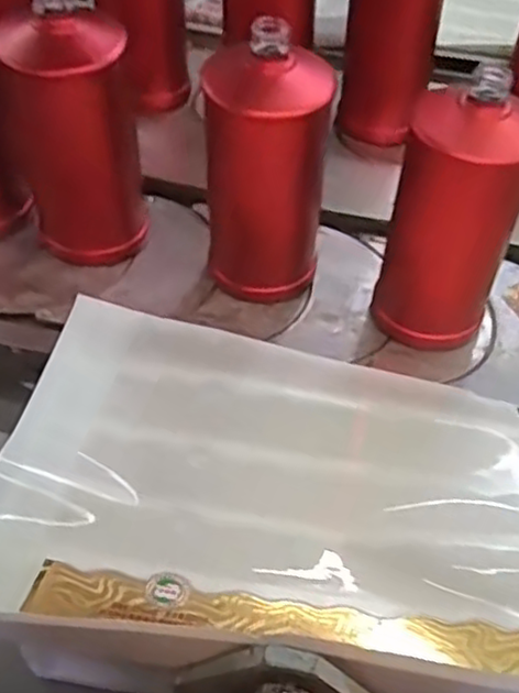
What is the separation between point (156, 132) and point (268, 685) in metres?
0.614

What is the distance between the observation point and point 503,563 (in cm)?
39.5

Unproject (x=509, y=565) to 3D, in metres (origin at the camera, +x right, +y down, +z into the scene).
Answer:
(0.142, 0.124, 0.393)

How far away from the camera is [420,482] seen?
443 millimetres

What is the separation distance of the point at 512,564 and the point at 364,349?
22.8 cm

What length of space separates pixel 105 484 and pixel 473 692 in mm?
237

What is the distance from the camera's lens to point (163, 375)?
49.1 centimetres

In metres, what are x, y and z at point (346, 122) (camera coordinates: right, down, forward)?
(0.092, -0.226, 0.802)

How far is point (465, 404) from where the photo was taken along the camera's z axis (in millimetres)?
509

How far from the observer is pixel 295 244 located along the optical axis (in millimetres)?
586

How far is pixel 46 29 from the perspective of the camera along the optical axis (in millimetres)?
529

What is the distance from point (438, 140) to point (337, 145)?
315 millimetres

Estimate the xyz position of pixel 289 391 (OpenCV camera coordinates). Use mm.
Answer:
(21, 31, 493)

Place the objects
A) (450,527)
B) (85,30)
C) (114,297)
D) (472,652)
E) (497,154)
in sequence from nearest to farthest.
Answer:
(472,652)
(450,527)
(497,154)
(85,30)
(114,297)

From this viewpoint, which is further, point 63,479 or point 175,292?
point 175,292

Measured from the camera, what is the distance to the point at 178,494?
1.419 ft

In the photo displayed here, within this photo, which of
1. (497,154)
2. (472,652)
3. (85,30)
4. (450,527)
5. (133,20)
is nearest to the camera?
(472,652)

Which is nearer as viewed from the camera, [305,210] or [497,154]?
[497,154]

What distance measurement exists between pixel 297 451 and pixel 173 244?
26.6 centimetres

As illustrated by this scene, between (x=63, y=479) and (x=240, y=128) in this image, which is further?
(x=240, y=128)

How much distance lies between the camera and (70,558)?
0.392 meters

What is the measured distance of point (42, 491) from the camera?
41.0 centimetres

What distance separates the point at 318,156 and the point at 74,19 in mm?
182
